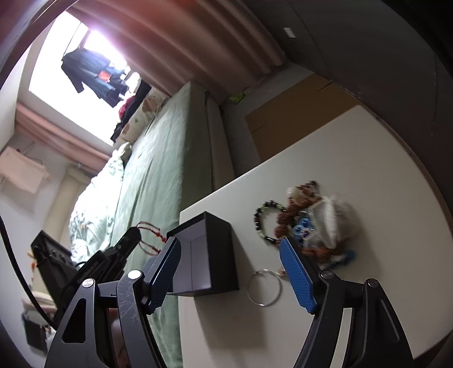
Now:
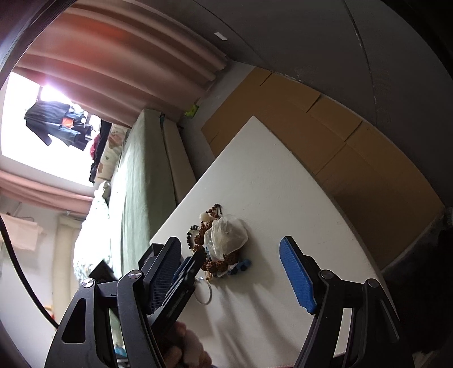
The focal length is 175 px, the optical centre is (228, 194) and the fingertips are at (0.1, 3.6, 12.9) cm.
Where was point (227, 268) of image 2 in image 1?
[329, 259]
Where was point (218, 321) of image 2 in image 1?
[282, 328]
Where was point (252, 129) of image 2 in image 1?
[358, 118]
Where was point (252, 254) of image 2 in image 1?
[357, 246]
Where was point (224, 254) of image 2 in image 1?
[336, 241]
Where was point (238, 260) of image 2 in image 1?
[343, 251]
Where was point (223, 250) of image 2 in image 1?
[336, 235]
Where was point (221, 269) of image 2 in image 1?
[322, 260]
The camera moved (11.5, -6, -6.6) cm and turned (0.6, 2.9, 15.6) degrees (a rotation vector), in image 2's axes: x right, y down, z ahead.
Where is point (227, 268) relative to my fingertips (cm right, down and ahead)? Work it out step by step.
In image 1: (329, 259)
Lens distortion: too large to triangulate
Depth by eye ≈ 22.3 cm
Right of the camera ≈ -0.2 cm
Down from the camera ≈ 10.0 cm
Offset = (right, down, depth) - fingertips = (-0.2, 10.0, 22.3) - (0.1, 3.6, 12.9) = (-0.3, 6.4, 9.4) cm
Between the fingers? no
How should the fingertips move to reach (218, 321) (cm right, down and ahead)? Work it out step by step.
In image 1: (282, 328)
Lens distortion: too large to triangulate
Depth by eye ≈ 22.7 cm
Right of the camera ≈ -1.7 cm
Down from the camera ≈ 20.3 cm
Offset = (right, down, depth) - fingertips = (-1.7, 20.3, 22.7) - (0.1, 3.6, 12.9) = (-1.8, 16.7, 9.8) cm
Between the fingers? no
